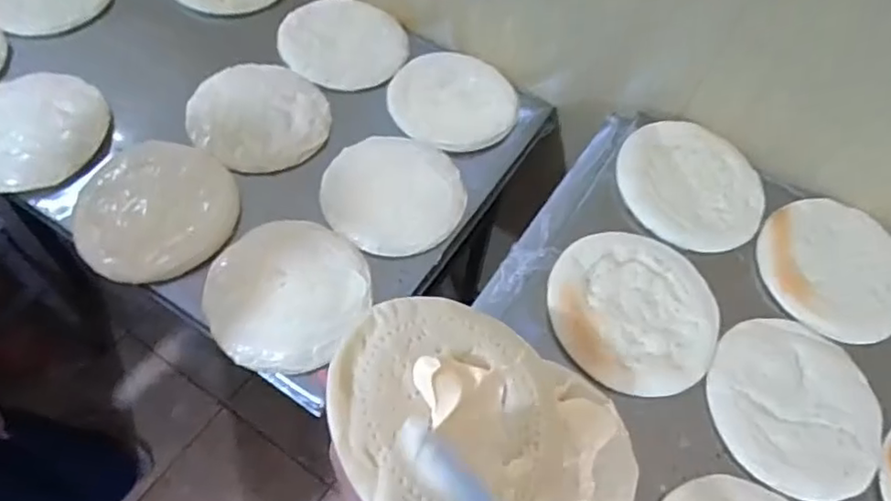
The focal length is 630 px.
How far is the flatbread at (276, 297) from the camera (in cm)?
78.5
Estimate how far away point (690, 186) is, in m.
0.82
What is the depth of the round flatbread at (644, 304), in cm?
72.7
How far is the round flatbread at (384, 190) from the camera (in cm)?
86.7
